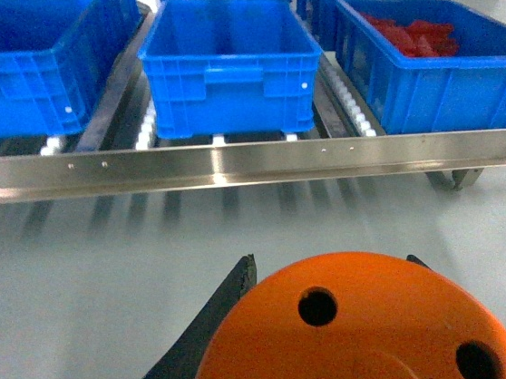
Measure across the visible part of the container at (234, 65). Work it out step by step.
Actual size ~ 29.0 cm
Opposite edges: (144, 70), (317, 61)
Apparent size = sqrt((317 - 144)**2 + (70 - 61)**2) = 173 px
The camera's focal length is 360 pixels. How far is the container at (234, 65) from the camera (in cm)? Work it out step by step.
Distance = focal length * actual size / apparent size = 360 * 29.0 / 173 = 60.3 cm
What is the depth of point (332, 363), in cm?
6.9
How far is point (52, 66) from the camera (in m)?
0.62
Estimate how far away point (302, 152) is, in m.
0.68
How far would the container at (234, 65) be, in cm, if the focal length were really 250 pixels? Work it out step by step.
Distance = focal length * actual size / apparent size = 250 * 29.0 / 173 = 41.9 cm
